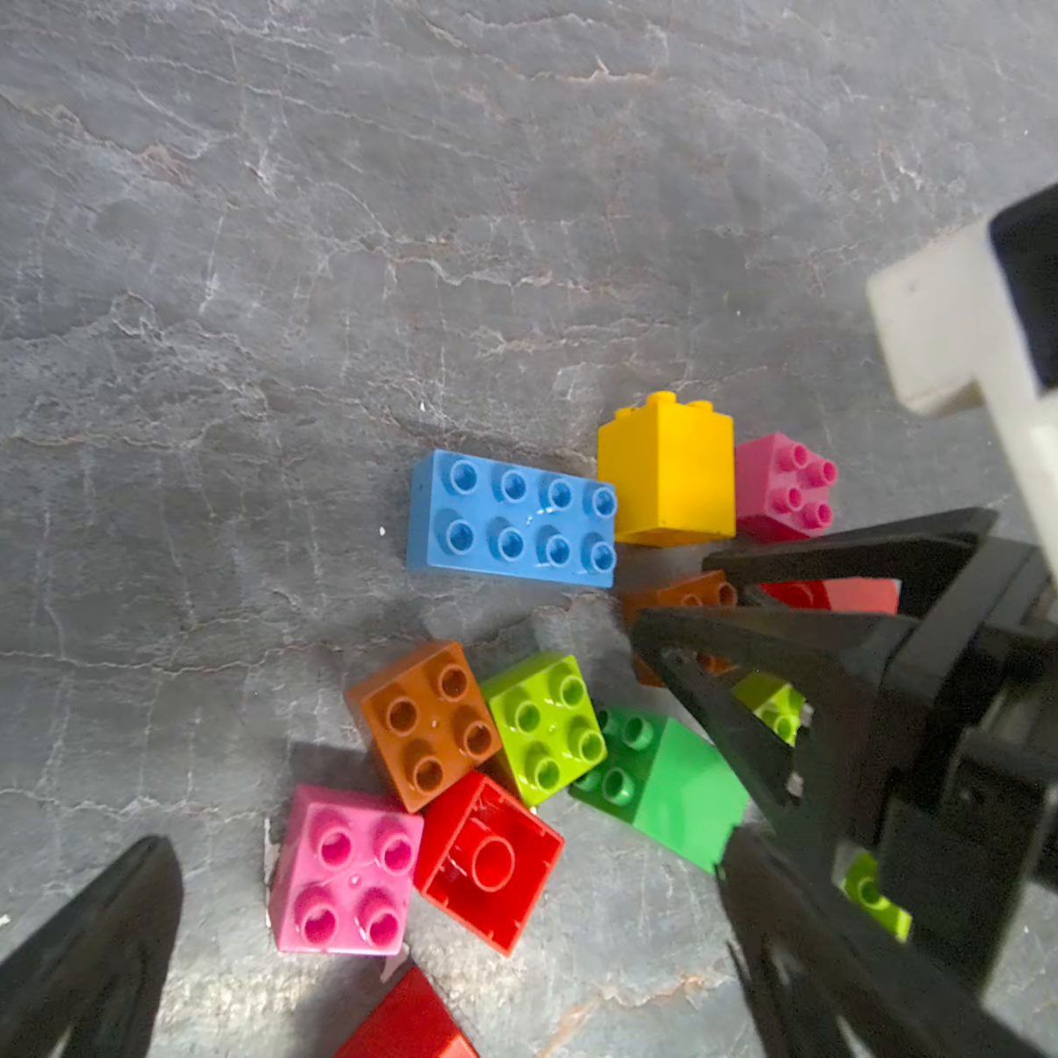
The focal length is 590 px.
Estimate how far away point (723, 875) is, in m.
0.094
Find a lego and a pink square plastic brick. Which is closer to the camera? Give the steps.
Lego: at (505, 519), depth ~ 17.4 cm
Pink square plastic brick: at (353, 839), depth ~ 14.4 cm
Depths: 14.4 < 17.4
Answer: pink square plastic brick
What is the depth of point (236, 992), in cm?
15.1
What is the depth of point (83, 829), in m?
0.143
